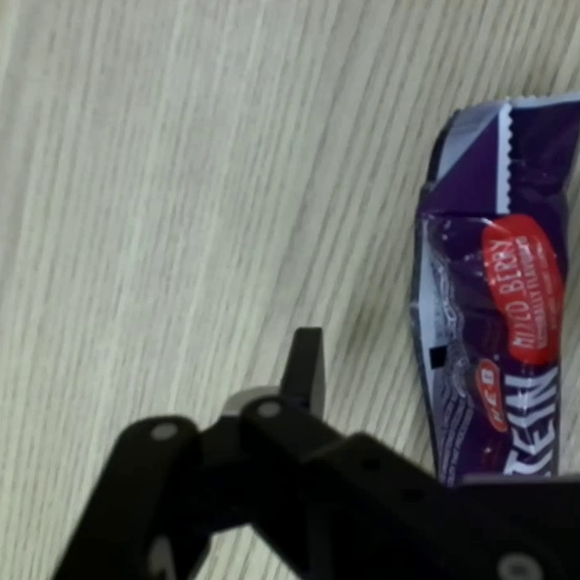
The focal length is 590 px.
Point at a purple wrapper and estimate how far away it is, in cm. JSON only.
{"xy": [491, 258], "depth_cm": 13.4}
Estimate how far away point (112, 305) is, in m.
0.19
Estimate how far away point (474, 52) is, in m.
0.17
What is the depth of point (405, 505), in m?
0.08
